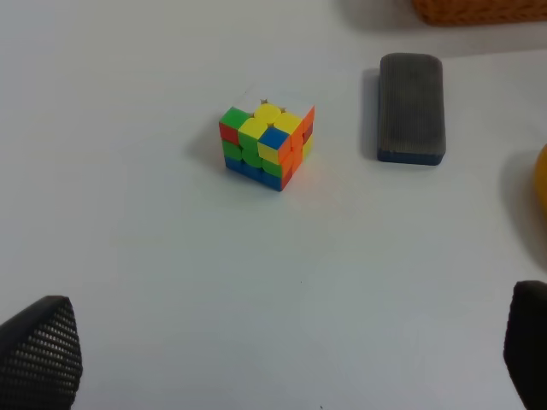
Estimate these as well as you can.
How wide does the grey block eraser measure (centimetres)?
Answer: 4.8
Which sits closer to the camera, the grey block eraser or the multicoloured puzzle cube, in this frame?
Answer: multicoloured puzzle cube
